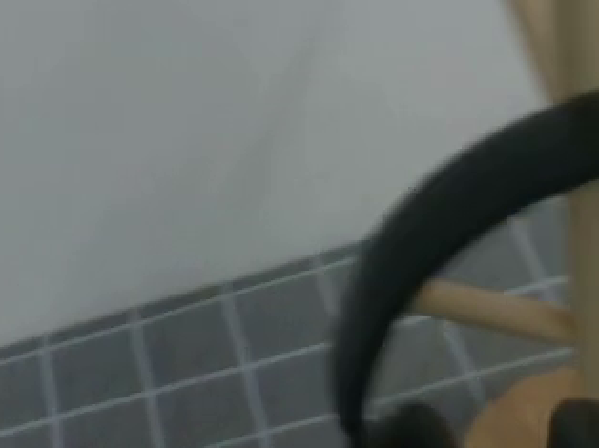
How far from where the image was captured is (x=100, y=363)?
60.5 cm

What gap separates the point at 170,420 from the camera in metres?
0.568

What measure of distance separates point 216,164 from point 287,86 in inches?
2.15

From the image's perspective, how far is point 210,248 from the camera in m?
0.594

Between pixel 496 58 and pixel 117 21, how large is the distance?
17.6 centimetres

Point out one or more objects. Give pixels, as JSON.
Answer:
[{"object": "headband", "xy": [508, 178]}]

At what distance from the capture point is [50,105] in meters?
0.513

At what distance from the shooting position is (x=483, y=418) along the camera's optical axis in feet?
1.664

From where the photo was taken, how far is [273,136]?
548 mm

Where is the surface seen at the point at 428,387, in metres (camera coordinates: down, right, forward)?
(0.077, 0.060, 0.549)

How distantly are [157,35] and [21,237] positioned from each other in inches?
5.32

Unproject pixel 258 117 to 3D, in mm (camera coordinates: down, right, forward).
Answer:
(-50, -19, 538)

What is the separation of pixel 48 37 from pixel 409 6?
0.513ft

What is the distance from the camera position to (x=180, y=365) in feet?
1.933

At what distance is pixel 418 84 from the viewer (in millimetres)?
543
